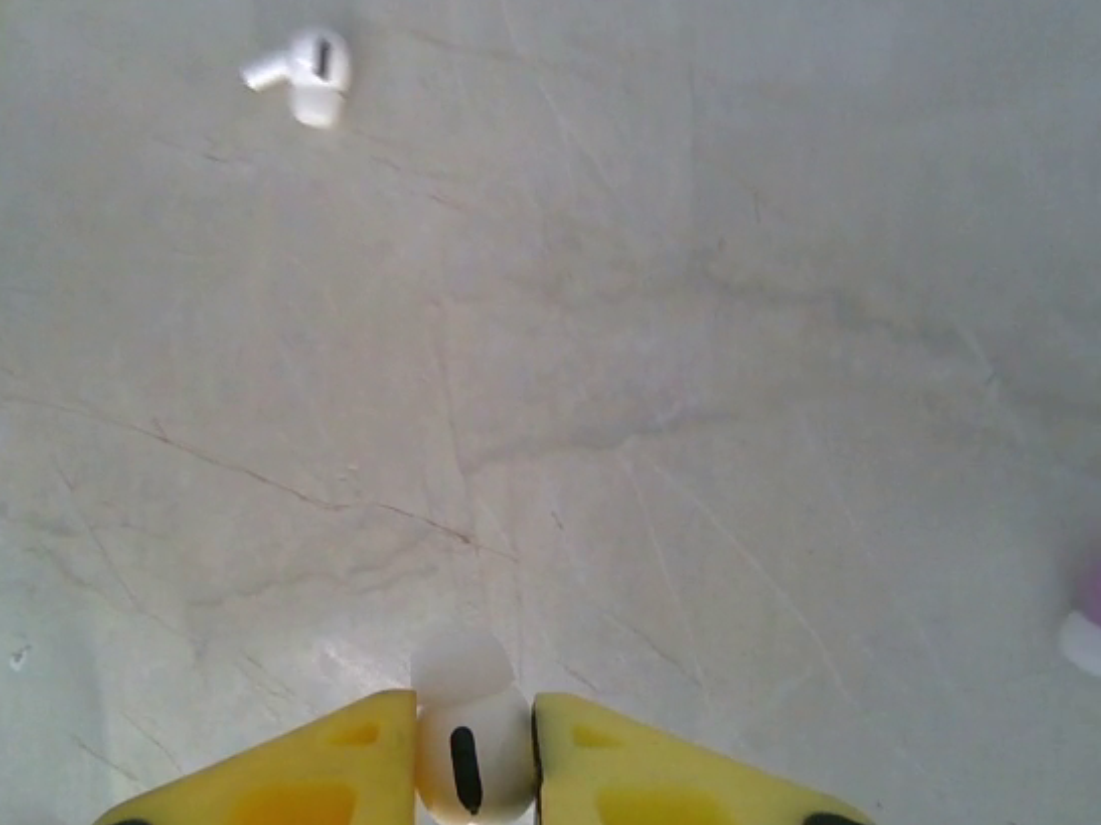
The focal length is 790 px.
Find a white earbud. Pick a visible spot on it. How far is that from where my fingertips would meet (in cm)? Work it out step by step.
Where the fingertips would meet: pixel (476, 737), depth ≈ 9.3 cm
White earbud: pixel (315, 65), depth ≈ 19.3 cm
Ahead = object depth - fingertip depth = 19.3 - 9.3 = 10.0 cm
Right of the fingertips ≈ -3.8 cm
Down from the fingertips ≈ -12.7 cm
Straight-line distance = sqrt(ahead^2 + right^2 + down^2) = sqrt(10.0^2 + (-3.8)^2 + (-12.7)^2) = 16.6 cm
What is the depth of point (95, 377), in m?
0.236
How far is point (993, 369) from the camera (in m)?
0.151
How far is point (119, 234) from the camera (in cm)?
23.2
